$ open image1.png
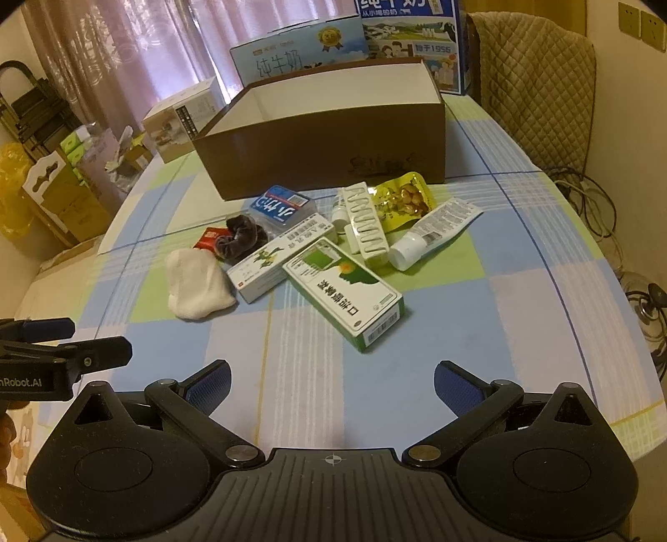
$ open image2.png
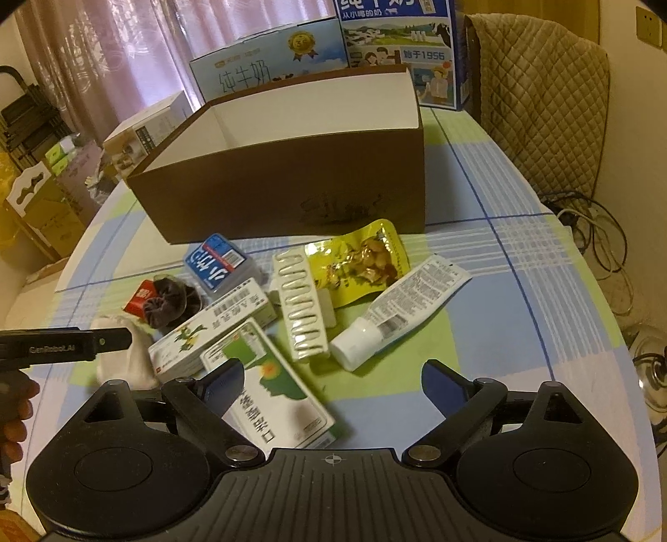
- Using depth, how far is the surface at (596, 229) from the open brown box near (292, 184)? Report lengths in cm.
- Approximately 82.2 cm.
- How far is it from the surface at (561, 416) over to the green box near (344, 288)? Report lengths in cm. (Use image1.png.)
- Approximately 22.3 cm.
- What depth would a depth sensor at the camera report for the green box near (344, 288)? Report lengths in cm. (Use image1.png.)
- Approximately 27.8 cm.
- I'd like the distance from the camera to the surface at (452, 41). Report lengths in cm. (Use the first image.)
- Approximately 44.4 cm.
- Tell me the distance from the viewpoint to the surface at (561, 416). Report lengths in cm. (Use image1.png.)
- Approximately 6.6 cm.
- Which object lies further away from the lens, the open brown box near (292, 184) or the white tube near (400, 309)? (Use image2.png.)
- The open brown box.
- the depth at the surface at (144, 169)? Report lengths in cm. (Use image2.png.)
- Approximately 33.3 cm.
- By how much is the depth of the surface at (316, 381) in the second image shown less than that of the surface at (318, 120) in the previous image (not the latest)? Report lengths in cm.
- 9.8 cm.
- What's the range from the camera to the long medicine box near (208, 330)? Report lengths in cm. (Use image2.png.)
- Approximately 25.6 cm.
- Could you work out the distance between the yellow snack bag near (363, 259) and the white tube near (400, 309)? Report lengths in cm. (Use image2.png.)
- Approximately 6.1 cm.
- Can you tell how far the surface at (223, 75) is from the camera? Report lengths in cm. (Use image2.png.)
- Approximately 43.6 cm.
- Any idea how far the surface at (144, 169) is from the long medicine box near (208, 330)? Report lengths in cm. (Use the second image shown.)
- Approximately 24.8 cm.
